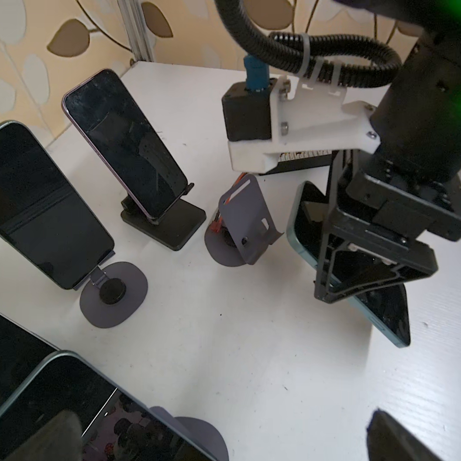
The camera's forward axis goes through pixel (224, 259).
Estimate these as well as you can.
in camera coordinates (x right, y down, z forward), what is the position of the held phone? use centimetres.
(12.8, 3.9, 23.2)

